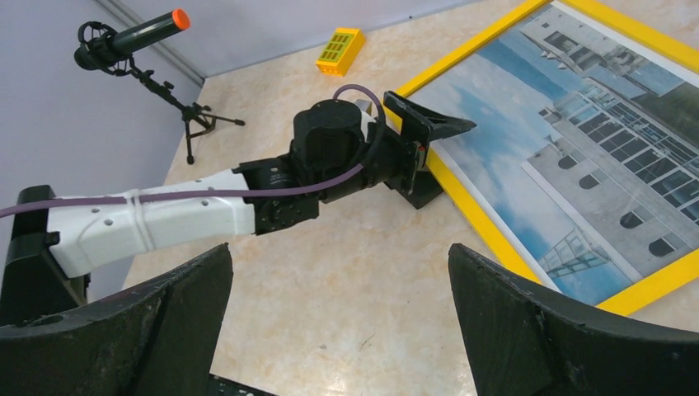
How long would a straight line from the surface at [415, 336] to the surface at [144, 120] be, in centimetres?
85.3cm

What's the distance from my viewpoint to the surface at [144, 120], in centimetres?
91.4cm

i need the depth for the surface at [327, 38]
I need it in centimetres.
82.9cm

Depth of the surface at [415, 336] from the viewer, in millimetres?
464mm

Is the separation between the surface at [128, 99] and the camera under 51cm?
no

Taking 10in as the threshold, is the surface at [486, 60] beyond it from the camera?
yes

